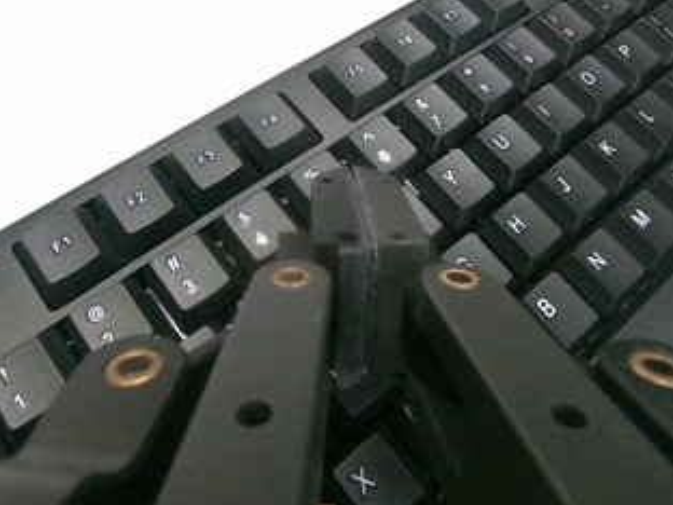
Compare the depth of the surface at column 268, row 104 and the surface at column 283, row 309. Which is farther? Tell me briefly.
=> Looks like the surface at column 268, row 104.
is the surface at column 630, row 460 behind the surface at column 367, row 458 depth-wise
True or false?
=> False.
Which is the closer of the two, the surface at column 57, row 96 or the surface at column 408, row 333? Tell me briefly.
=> It looks like the surface at column 408, row 333 is nearer.
